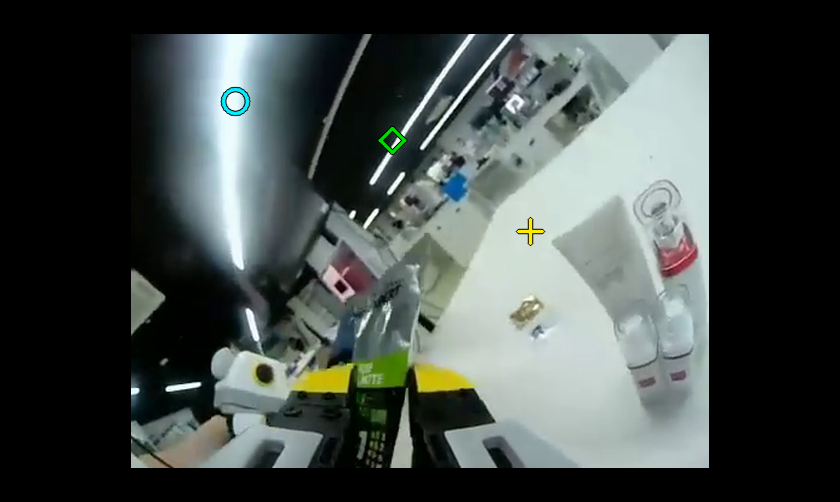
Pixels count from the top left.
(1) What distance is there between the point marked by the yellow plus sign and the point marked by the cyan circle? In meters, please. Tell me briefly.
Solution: 2.16 meters or so.
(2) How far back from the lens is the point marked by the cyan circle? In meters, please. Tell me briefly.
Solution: That's 1.37 meters.
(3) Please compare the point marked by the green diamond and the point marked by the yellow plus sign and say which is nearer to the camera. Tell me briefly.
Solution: The point marked by the yellow plus sign, by the look of it.
